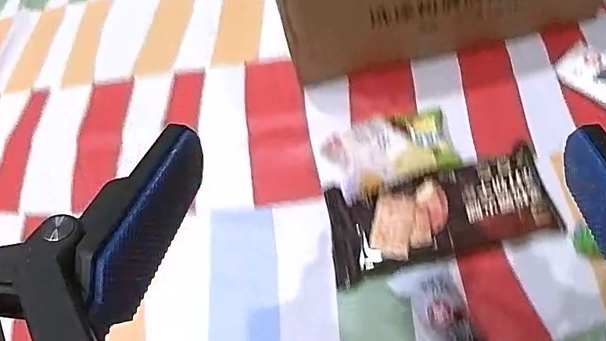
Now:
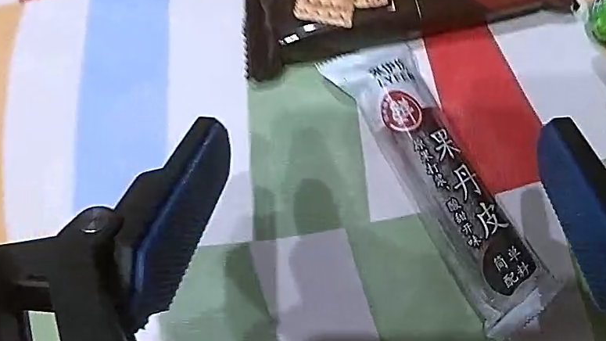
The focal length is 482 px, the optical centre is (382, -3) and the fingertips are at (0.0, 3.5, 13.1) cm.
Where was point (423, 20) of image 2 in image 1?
[456, 249]
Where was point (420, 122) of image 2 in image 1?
[452, 320]
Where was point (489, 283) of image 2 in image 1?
out of view
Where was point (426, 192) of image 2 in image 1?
out of view
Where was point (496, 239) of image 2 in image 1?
out of view
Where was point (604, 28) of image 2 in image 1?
[583, 245]
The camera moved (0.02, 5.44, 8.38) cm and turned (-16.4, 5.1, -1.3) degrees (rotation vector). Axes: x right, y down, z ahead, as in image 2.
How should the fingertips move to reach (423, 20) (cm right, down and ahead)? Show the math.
Same point in image 1: (456, 249)
Lens distortion: too large to triangulate
Depth by eye ≈ 16.4 cm
Right of the camera = (x - centre x) * depth / focal length = (423 - 382) * 16.4 / 482 = 1.4 cm
Down from the camera = (y - centre y) * depth / focal length = (20 - (-3)) * 16.4 / 482 = 0.8 cm
From the fingertips = (right, down, depth) - fingertips = (1.4, 0.8, 16.4) - (0.0, 3.5, 13.1) = (1.4, -2.7, 3.3) cm
Between the fingers? no
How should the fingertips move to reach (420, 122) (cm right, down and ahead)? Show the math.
Same point in image 1: (452, 320)
Lens distortion: too large to triangulate
Depth by eye ≈ 14.2 cm
Right of the camera = (x - centre x) * depth / focal length = (420 - 382) * 14.2 / 482 = 1.1 cm
Down from the camera = (y - centre y) * depth / focal length = (122 - (-3)) * 14.2 / 482 = 3.7 cm
From the fingertips = (right, down, depth) - fingertips = (1.1, 3.7, 14.2) - (0.0, 3.5, 13.1) = (1.1, 0.2, 1.1) cm
Between the fingers? maybe
